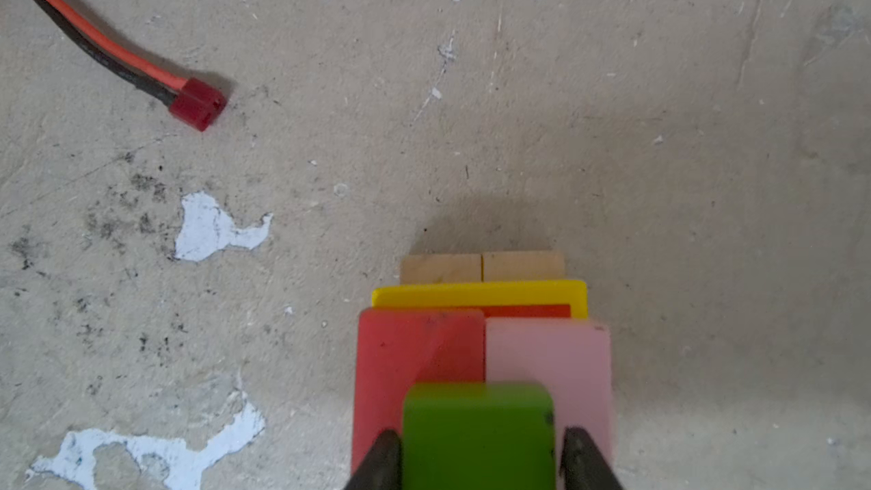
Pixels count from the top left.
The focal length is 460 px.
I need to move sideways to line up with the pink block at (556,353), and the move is 0.7 inches to the right.
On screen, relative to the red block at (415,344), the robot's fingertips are lower.
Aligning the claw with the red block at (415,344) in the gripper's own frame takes 0.5 inches to the left and 0.4 inches up.
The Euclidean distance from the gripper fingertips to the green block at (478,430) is 0.4 inches.
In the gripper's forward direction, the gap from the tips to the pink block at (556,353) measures 0.7 inches.
